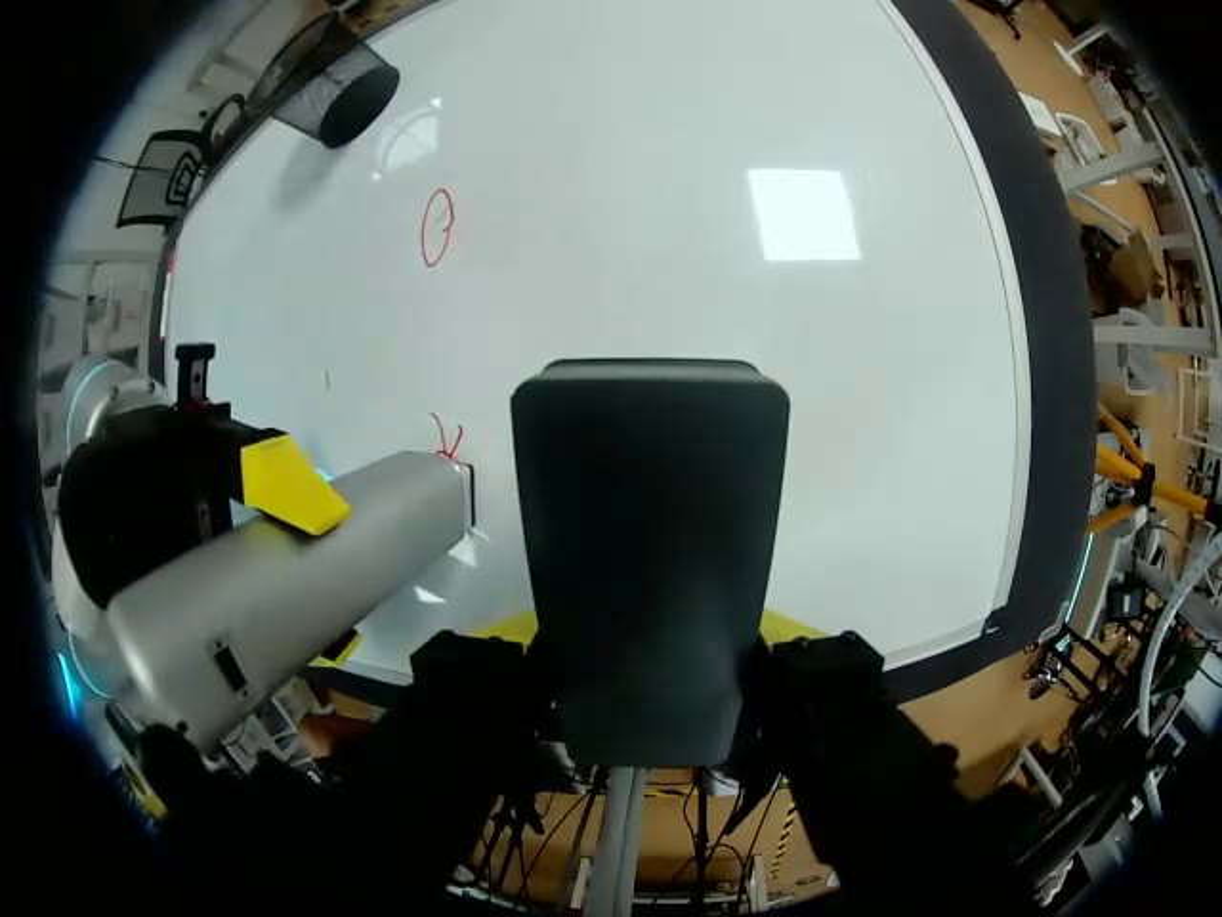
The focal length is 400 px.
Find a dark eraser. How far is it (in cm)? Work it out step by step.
Pixel: (650, 553)
Edge pixels: (527, 563), (770, 563)
Span in the image = 770 - 527 = 243 px
True span ~ 5.1 cm
Distance from the camera = focal length * true span / span in the image = 400 * 5.1 / 243 = 8.4 cm
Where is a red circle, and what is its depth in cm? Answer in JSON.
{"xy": [436, 226], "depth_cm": 17.9}
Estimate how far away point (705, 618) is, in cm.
8.3
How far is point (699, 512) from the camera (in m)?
0.075
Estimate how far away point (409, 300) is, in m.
0.189
